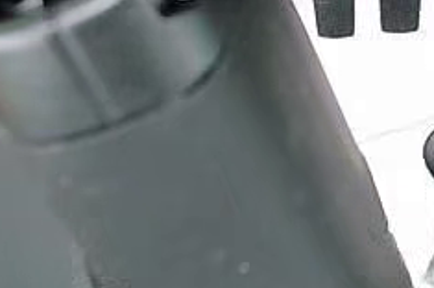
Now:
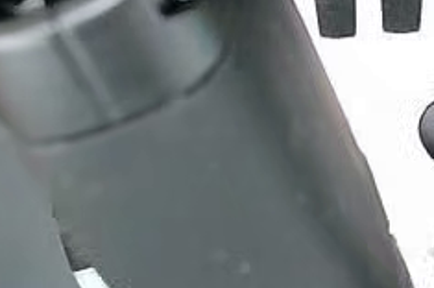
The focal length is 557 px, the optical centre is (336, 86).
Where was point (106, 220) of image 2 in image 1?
on the gripper
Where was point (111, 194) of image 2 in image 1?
on the gripper
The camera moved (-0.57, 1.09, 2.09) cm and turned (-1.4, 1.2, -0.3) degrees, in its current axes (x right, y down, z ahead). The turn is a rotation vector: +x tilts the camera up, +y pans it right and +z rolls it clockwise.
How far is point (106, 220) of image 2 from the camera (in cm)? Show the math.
In image 1: it moves with the camera, so can't triangulate
Depth by eye ≈ 6.3 cm
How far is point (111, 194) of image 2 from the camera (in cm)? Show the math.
In image 1: it moves with the camera, so can't triangulate
Depth by eye ≈ 6.1 cm
